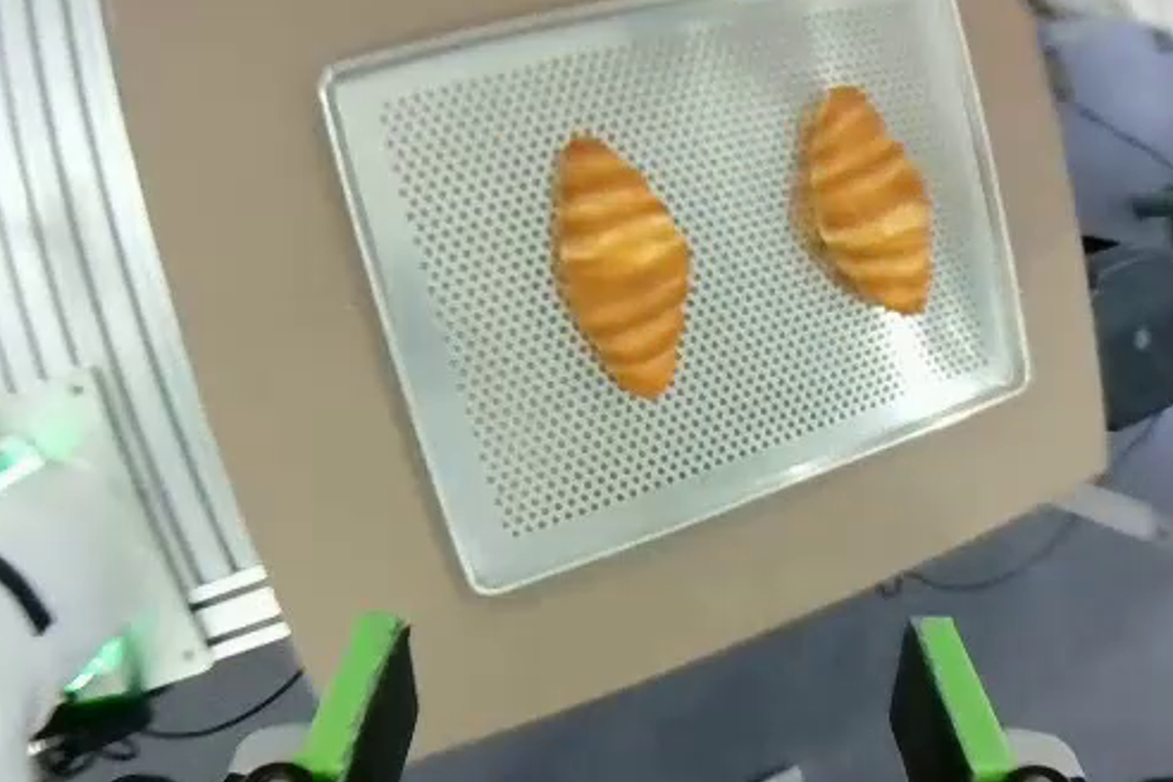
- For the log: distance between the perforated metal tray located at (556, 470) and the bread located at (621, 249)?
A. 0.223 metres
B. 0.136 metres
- B. 0.136 metres
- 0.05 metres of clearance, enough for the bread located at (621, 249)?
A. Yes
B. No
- B. No
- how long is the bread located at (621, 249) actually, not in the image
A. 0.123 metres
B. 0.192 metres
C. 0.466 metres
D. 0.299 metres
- A. 0.123 metres
